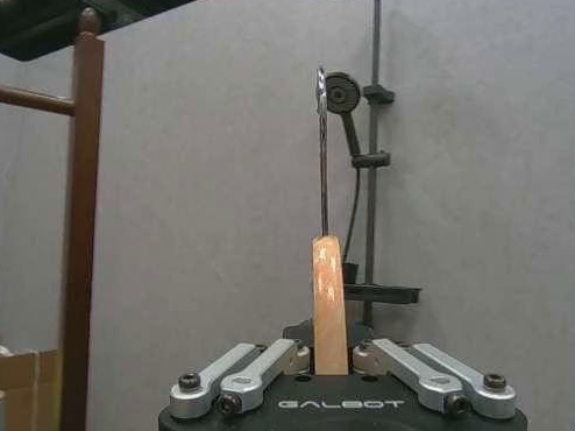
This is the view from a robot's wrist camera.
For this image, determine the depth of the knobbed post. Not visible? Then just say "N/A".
Around 0.60 m.
